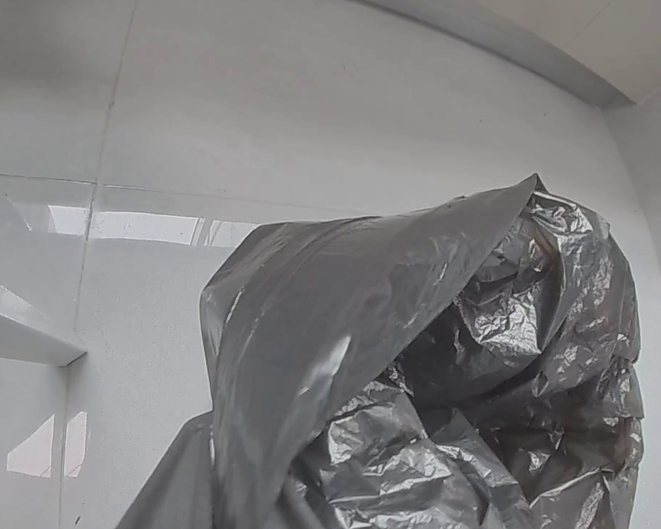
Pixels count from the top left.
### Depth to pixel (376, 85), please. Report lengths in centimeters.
55.8cm.

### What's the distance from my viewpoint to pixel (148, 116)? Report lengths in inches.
14.6in.

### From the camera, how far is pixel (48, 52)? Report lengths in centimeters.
33.0cm.

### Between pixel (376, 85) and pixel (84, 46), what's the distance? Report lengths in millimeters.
434mm.

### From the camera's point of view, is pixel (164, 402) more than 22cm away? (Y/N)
Y.

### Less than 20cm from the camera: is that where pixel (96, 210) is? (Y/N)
N.

